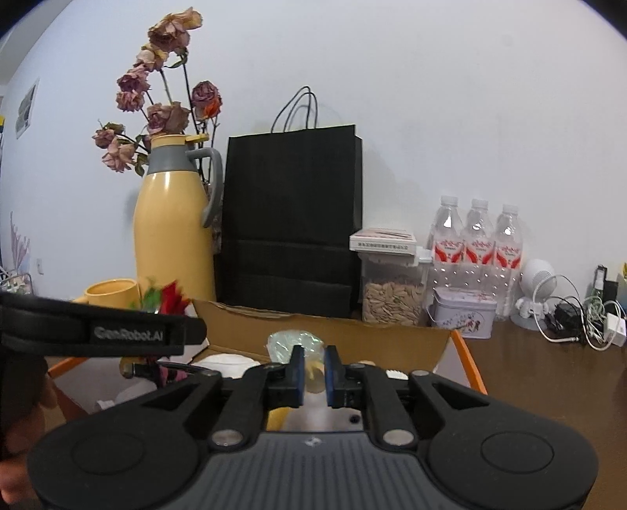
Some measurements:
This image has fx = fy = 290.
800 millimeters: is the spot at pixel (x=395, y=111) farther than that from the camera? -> No.
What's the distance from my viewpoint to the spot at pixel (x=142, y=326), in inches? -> About 4.6 inches.
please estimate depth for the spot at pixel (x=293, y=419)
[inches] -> Somewhere near 7.0 inches.
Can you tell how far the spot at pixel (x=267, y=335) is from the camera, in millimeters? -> Its depth is about 344 millimeters.
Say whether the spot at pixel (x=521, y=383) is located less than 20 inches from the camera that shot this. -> Yes.
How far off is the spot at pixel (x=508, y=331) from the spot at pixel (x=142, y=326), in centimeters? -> Best guess: 54.8 centimeters.
